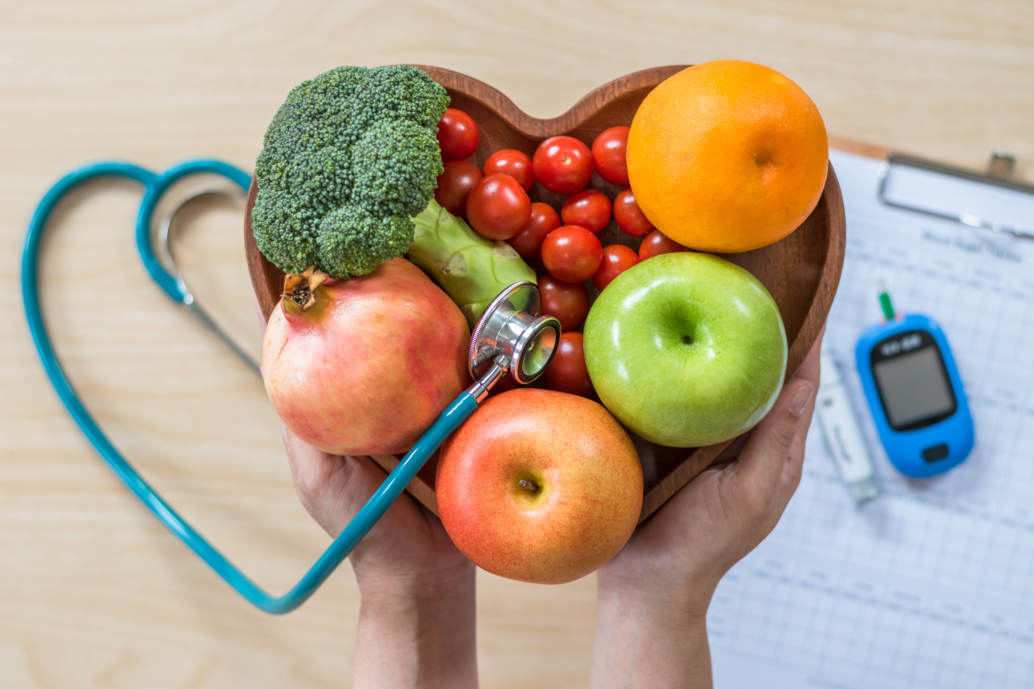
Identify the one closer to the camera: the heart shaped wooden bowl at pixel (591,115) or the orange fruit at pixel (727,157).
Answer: The orange fruit.
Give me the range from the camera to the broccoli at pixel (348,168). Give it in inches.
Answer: Approx. 12.7 in.
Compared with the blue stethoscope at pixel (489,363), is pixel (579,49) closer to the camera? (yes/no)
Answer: No.
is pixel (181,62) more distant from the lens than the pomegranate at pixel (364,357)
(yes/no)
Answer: Yes.
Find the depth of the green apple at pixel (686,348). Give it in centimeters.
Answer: Approx. 32.2 cm.
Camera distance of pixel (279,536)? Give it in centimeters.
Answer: Approx. 49.0 cm.
